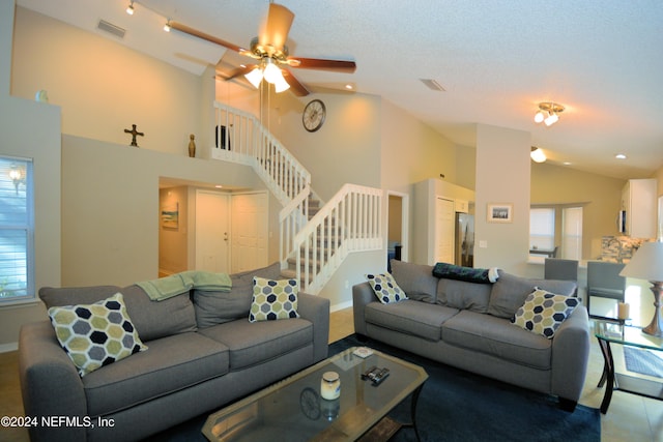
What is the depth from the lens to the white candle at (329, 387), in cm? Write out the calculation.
Edges: (330, 370), (330, 400)
Real size across the view ≈ 17.8 cm
Apparent size = 400 - 370 = 30 px
Focal length ≈ 310 px
Depth = focal length * real size / apparent size = 310 * 17.8 / 30 = 183.9 cm
